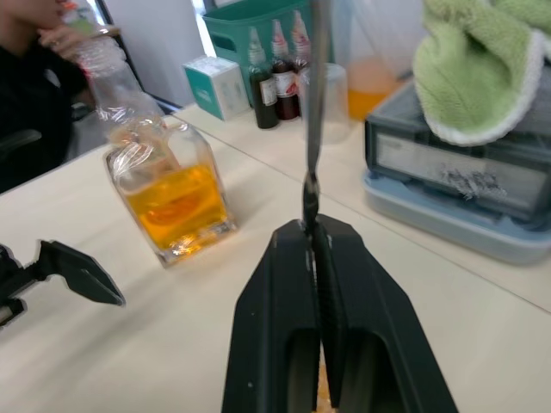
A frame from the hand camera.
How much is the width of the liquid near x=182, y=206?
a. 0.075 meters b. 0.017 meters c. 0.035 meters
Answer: a
